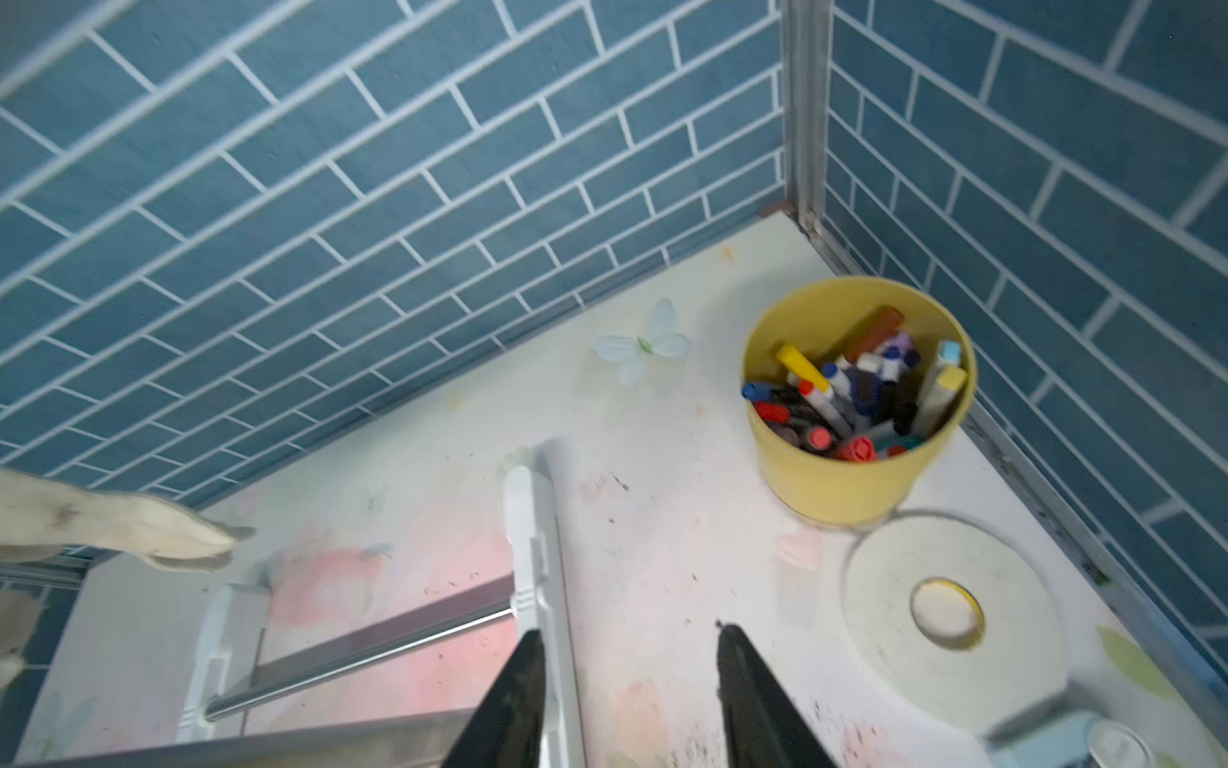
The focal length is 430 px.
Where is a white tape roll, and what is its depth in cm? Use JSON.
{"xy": [944, 612], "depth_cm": 29.6}
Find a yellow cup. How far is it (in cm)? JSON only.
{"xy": [858, 478], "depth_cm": 22.8}
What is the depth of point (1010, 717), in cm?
26.2
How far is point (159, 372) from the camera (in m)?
0.490
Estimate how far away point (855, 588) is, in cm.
31.8
